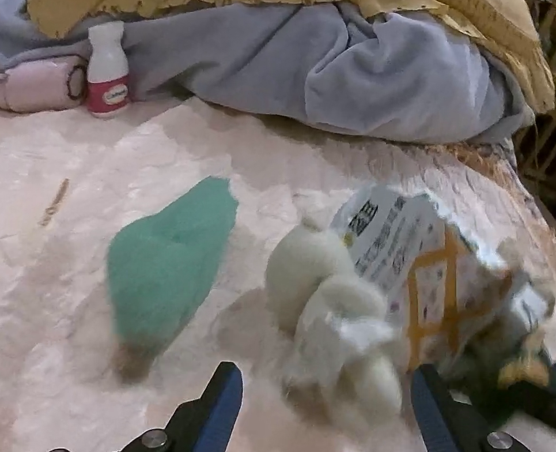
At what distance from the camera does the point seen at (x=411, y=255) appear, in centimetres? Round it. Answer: 19
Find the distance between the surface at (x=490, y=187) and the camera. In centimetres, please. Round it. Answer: 32
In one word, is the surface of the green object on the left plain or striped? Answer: Plain
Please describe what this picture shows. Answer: The picture shows several items on a pale surface, including a white stuffed toy, a green object, a small red and white bottle and a printed package, with grey and yellow fabric behind them and dark gripper fingers at the bottom.
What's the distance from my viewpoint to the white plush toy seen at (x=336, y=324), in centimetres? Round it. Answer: 15
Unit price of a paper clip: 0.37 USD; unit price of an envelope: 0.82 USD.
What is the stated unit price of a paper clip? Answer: The stated unit price of a paper clip is 0.37 USD.
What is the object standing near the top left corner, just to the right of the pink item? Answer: It is a small bottle.
